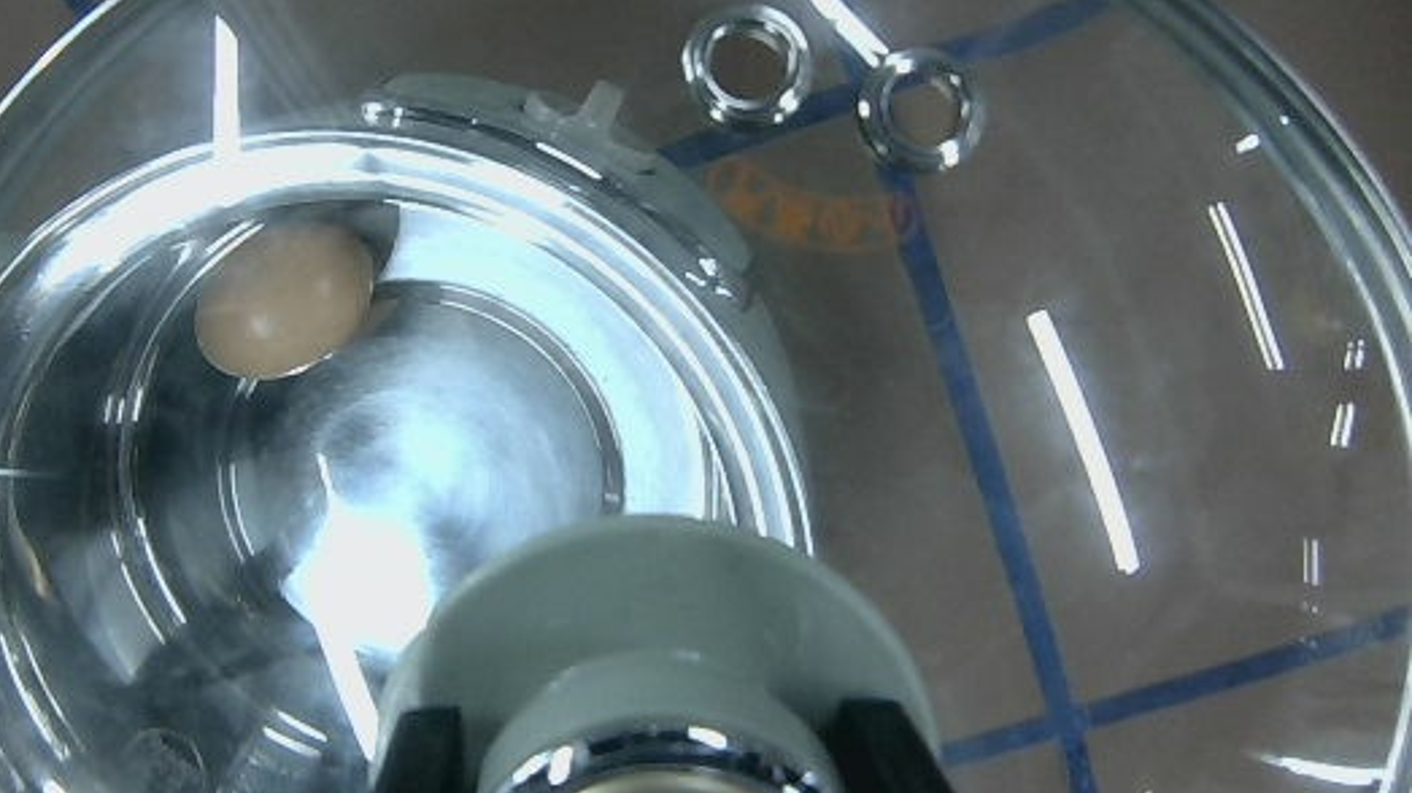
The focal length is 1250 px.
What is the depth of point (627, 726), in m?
0.132
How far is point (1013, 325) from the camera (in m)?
0.416
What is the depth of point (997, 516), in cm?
43.1
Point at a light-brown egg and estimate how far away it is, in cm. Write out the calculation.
Location: (287, 295)
Edges: (198, 302), (368, 302)
Span in pixels = 368 - 198 = 170 px
Real span ≈ 5.0 cm
Depth = focal length * real span / span in pixels = 1250 * 5.0 / 170 = 36.8 cm
